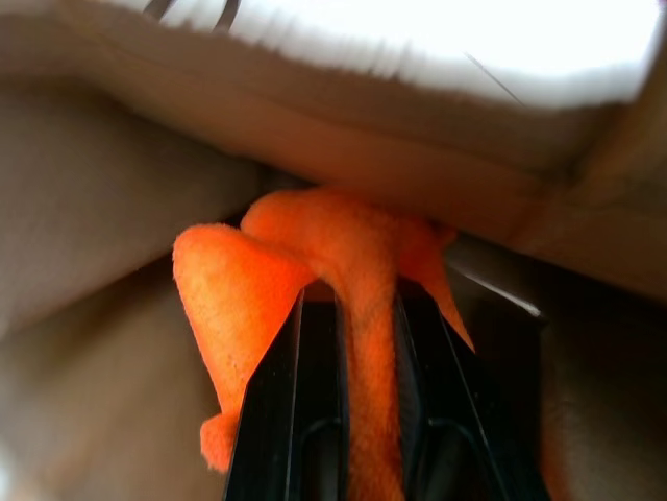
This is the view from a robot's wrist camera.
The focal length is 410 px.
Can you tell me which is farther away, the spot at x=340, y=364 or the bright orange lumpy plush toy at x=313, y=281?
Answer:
That's the bright orange lumpy plush toy at x=313, y=281.
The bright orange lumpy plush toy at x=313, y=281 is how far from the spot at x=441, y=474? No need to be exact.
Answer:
The distance is about 4 cm.
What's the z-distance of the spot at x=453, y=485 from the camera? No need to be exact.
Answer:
6 cm, roughly.
